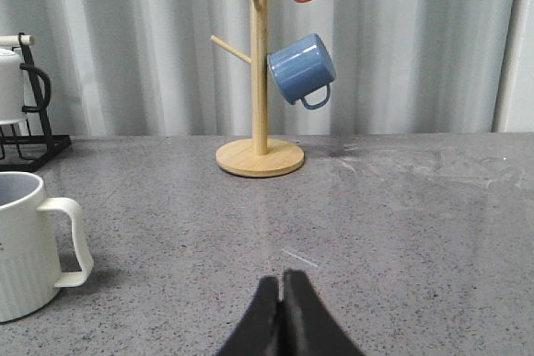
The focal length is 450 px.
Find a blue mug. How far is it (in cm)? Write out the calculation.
Pixel: (300, 69)
Edge pixels: (279, 88), (331, 62)
Apparent size = √((331 - 279)² + (88 - 62)²) = 58 px
Actual size ≈ 7.4 cm
Distance from the camera = focal length × actual size / apparent size = 450 × 7.4 / 58 = 57.4 cm
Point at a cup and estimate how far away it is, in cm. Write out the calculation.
Pixel: (19, 246)
Edge pixels: (40, 178), (40, 308)
Apparent size = 308 - 178 = 130 px
Actual size ≈ 10.3 cm
Distance from the camera = focal length × actual size / apparent size = 450 × 10.3 / 130 = 35.7 cm
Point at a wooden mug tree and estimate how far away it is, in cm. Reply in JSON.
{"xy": [260, 155], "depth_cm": 63.7}
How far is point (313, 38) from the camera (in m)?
0.562
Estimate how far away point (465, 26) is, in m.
0.707
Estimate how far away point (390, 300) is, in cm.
36.3
